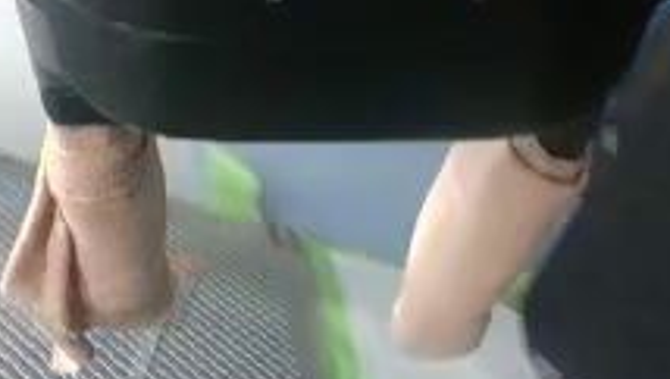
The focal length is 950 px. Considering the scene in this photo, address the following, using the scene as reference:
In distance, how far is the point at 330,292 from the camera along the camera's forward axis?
3.553 feet

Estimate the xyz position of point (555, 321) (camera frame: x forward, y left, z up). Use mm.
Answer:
(1191, -268, -161)

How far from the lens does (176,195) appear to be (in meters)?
1.159

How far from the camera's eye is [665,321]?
106.8cm

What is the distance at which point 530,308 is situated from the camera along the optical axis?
1.230m

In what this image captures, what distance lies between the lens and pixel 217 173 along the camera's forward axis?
118.2cm

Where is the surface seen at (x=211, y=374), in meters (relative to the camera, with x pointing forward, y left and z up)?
(0.872, 0.114, -0.172)

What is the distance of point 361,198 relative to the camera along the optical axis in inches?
51.59

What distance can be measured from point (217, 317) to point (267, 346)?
0.059 metres

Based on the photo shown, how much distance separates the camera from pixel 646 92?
3.834ft

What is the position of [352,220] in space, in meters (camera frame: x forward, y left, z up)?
(1.249, -0.022, -0.041)

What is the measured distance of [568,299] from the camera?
1185mm

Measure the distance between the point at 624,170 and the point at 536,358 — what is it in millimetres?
248

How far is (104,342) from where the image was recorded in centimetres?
84.9

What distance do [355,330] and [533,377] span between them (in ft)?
0.742

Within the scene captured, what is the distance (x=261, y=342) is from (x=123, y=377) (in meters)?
0.170

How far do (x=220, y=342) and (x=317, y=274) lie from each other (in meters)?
0.217

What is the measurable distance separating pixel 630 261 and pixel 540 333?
0.500 feet
